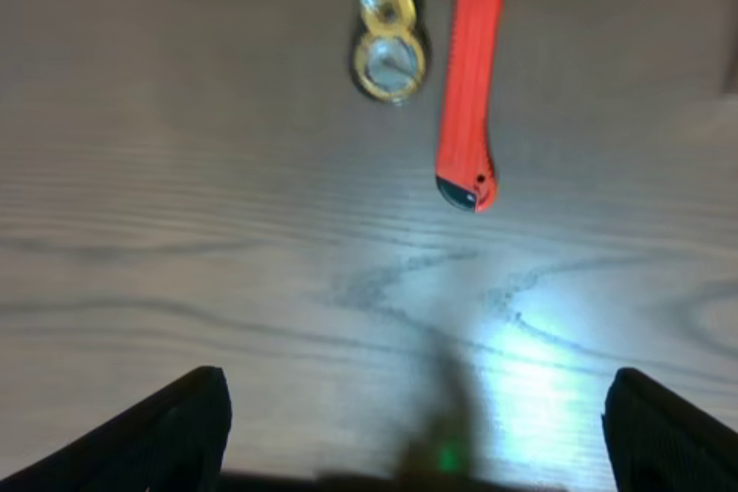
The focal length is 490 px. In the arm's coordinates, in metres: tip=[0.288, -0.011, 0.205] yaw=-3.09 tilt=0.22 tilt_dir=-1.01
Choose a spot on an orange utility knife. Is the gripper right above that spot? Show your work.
Orange utility knife: at (464, 162)
Going straight down, the gripper lands at: (447, 188)
Offset right in the image ≈ 0.009 m
Offset up in the image ≈ 0.016 m
Image right, in the arm's axes = (cos(yaw), sin(yaw)) = (cos(-3.09), sin(-3.09)) = (-0.999, -0.052)
Image up, in the arm's axes = (-sin(yaw), cos(yaw)) = (0.052, -0.999)
Move = offset right × image right + offset up × image up = 0.009 × (-0.999, -0.052) + 0.016 × (0.052, -0.999) = (-0.008, -0.016) m
Goal = tip + move = (0.288, -0.011) + (-0.008, -0.016) = (0.280, -0.027) m
Length of the move = √((-0.008)² + (-0.016)²) = 0.018 m
Lined up (within 0.02 m)? 0.018 < 0.02, so yes
